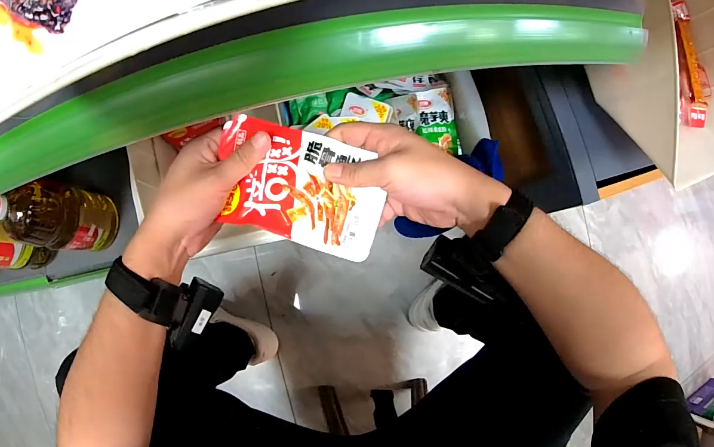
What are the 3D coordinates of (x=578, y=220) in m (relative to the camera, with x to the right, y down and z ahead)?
(0.555, -0.003, 0.795)

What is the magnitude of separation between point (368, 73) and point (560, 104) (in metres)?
0.309

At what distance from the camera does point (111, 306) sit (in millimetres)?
238

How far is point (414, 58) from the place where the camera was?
18.7 cm

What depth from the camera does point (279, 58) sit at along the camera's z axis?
17.1 centimetres

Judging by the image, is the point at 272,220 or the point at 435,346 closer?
the point at 272,220

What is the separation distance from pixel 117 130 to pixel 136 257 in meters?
0.116

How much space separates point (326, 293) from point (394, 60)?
0.618 meters

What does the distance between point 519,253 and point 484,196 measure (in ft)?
0.174

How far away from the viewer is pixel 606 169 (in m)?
0.373

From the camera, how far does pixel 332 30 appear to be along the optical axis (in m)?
0.166

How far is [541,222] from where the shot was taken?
25.3cm

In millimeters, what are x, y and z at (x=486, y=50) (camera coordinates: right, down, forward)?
(78, -100, 189)

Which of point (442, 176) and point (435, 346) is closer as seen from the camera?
point (442, 176)

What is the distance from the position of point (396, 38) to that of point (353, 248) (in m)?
0.176

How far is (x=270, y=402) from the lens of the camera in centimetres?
71.5

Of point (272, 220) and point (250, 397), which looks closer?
point (272, 220)

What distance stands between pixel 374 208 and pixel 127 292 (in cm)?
20.9

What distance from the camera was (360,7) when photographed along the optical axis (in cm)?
16.0

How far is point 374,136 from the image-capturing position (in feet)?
0.953

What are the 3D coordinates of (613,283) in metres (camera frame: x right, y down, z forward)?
(0.196, 0.047, 0.226)
